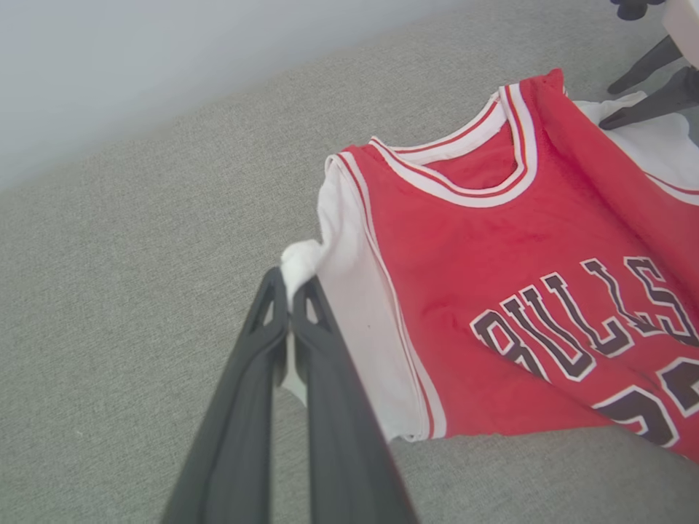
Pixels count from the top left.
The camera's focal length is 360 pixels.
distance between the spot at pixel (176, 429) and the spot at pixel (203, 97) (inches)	18.5
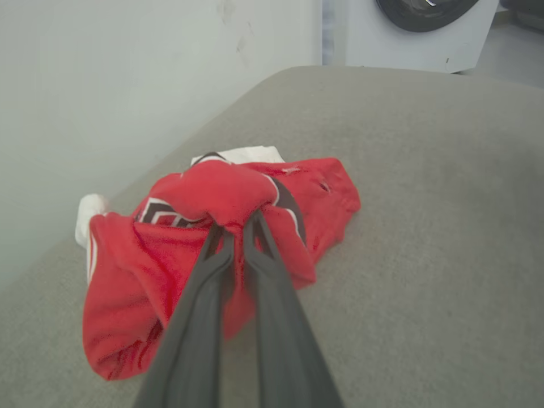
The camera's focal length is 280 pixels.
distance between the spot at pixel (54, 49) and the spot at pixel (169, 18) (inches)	8.0
